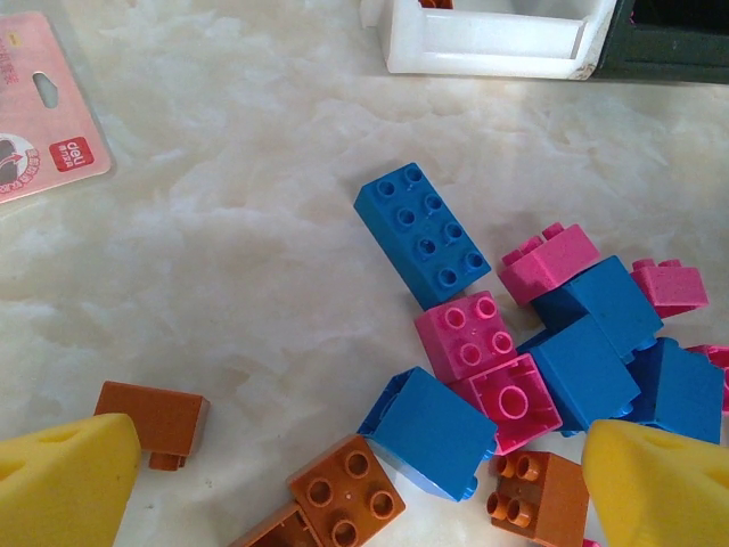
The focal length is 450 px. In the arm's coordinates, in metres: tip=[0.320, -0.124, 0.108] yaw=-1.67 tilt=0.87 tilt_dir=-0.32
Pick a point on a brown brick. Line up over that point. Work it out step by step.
Brown brick: pixel (349, 494)
Where the gripper would land: (300, 448)
Gap right in the image ≈ 0.016 m
Gap up in the image ≈ -0.016 m
Image right, in the arm's axes = (cos(yaw), sin(yaw)) = (cos(-1.67), sin(-1.67)) = (-0.099, -0.995)
Image up, in the arm's axes = (-sin(yaw), cos(yaw)) = (0.995, -0.099)
Move = gap right × image right + gap up × image up = 0.016 × (-0.099, -0.995) + (-0.016) × (0.995, -0.099) = (-0.018, -0.014) m
Goal = tip + move = (0.320, -0.124) + (-0.018, -0.014) = (0.302, -0.138) m
Length of the move = √((-0.018)² + (-0.014)²) = 0.023 m
Lined up before moving (within 0.02 m)? 0.023 ≥ 0.02, so no
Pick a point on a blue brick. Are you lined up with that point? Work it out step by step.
Blue brick: pixel (431, 432)
Where the gripper would land: (300, 448)
Gap right in the image ≈ 0.043 m
Gap up in the image ≈ 0.005 m
Image right, in the arm's axes = (cos(yaw), sin(yaw)) = (cos(-1.67), sin(-1.67)) = (-0.099, -0.995)
Image up, in the arm's axes = (-sin(yaw), cos(yaw)) = (0.995, -0.099)
Move = gap right × image right + gap up × image up = 0.043 × (-0.099, -0.995) + 0.005 × (0.995, -0.099) = (0.001, -0.043) m
Goal = tip + move = (0.320, -0.124) + (0.001, -0.043) = (0.321, -0.167) m
Length of the move = √(0.001² + (-0.043)²) = 0.043 m
Lined up (within 0.02 m)? 0.043 ≥ 0.02, so no
